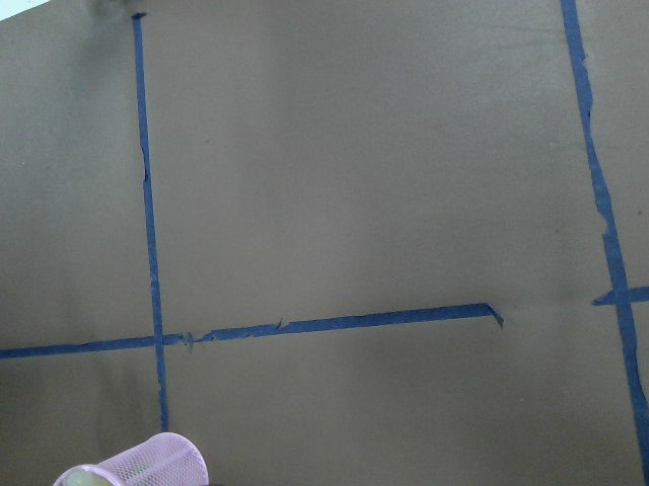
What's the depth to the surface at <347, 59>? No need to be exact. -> 41 centimetres
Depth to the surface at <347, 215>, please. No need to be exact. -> 40 centimetres
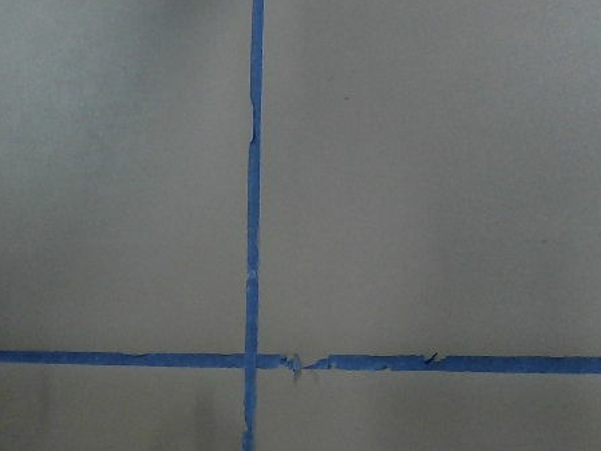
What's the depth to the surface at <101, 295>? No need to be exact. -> 50 centimetres
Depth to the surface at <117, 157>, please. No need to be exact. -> 52 centimetres
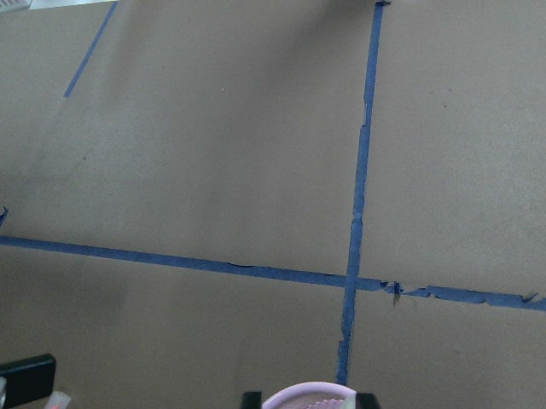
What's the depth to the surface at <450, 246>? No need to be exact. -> 32 centimetres
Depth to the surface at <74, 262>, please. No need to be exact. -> 40 centimetres
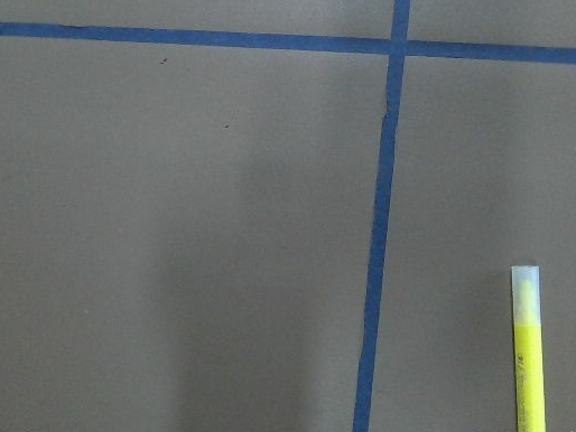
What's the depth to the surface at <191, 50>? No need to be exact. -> 36 centimetres
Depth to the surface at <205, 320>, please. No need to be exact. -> 35 centimetres
